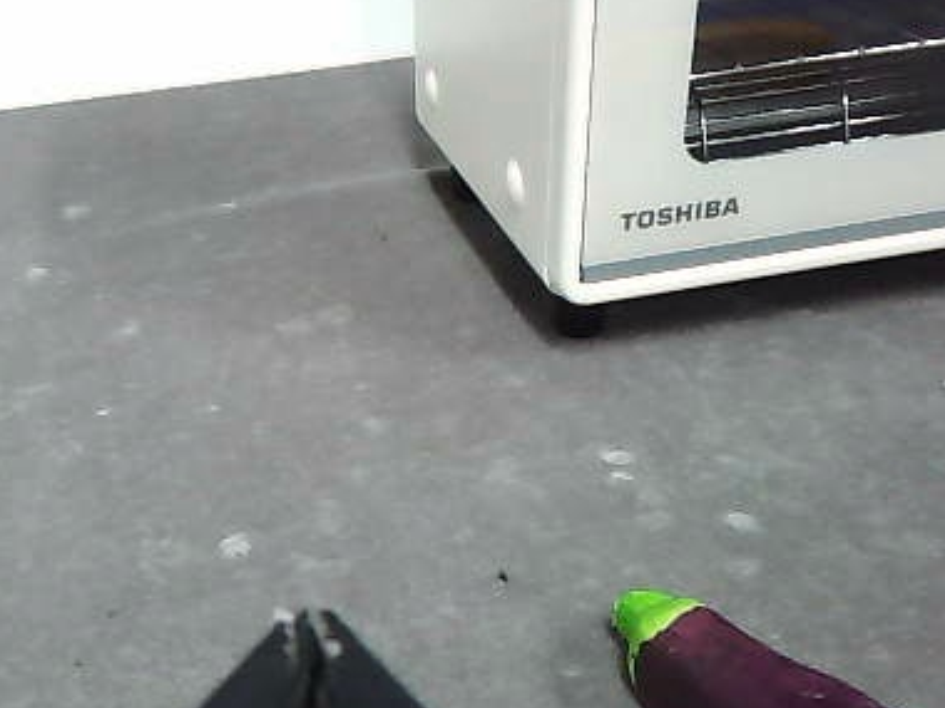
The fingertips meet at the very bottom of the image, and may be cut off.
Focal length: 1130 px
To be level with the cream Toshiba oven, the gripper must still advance 26.5 centimeters.
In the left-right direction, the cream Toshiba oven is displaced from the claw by 12.8 centimeters right.
